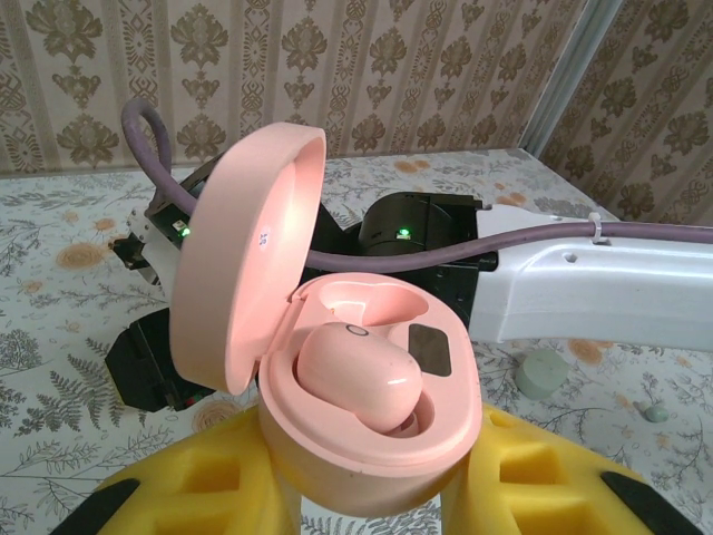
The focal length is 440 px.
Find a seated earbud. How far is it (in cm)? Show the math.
Position in the image: (350, 367)
Endpoints: (306, 341), (414, 404)
Apparent span = sqrt((414 - 306)**2 + (404 - 341)**2) = 125 px
Real span ~ 2.0 cm
Distance from the camera = focal length * real span / apparent span = 440 * 2.0 / 125 = 7.0 cm
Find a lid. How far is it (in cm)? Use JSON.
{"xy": [208, 300], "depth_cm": 6.2}
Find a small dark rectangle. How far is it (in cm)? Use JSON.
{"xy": [429, 348], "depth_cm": 8.6}
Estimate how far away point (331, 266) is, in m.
0.184
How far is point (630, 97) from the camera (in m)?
0.794
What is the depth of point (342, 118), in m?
0.716
